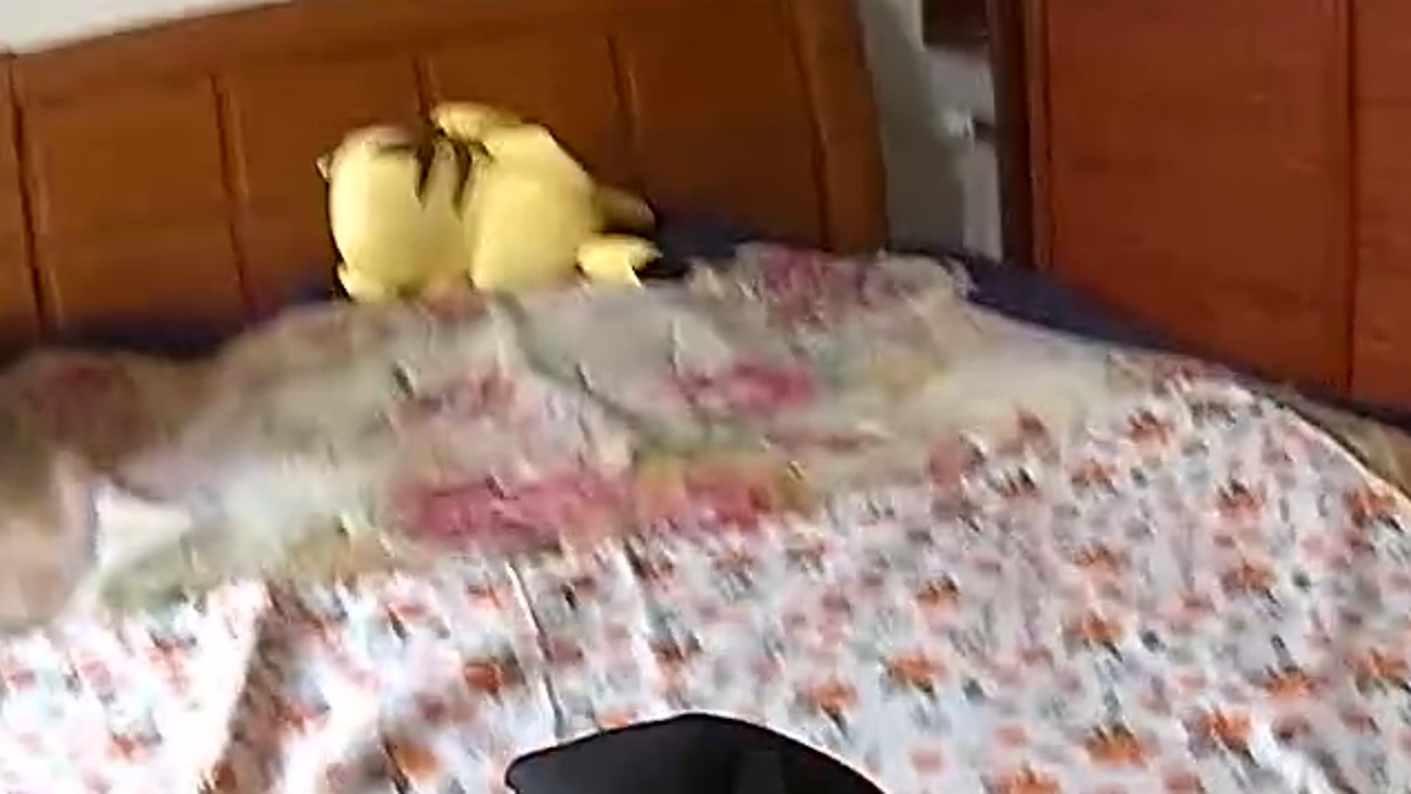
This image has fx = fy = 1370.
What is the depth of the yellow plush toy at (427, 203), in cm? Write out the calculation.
True span ≈ 39.2 cm
Opposite edges: (329, 214), (601, 186)
Apparent span = √((601 − 329)² + (214 − 186)²) = 273 px
Distance = focal length × true span ÷ apparent span = 1370 × 39.2 ÷ 273 = 196.7 cm
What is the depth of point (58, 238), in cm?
199.0
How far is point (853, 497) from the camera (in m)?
1.21
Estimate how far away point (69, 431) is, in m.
1.57
